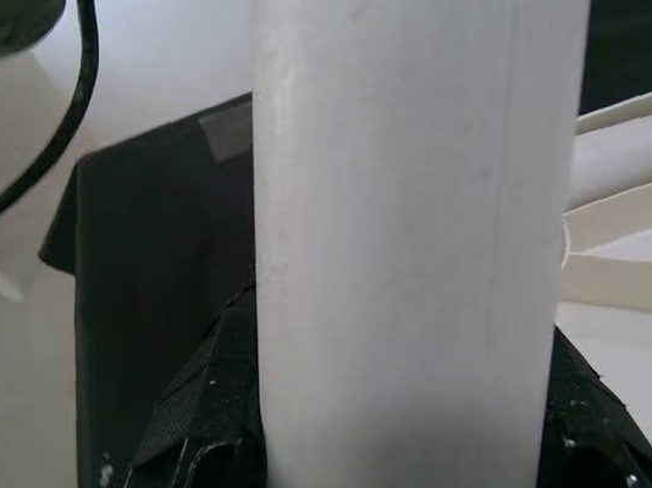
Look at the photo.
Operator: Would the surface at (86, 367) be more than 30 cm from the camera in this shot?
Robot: nope
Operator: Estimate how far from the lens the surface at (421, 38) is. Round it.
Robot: 5 cm
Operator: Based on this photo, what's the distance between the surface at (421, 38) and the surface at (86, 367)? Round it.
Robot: 25 cm
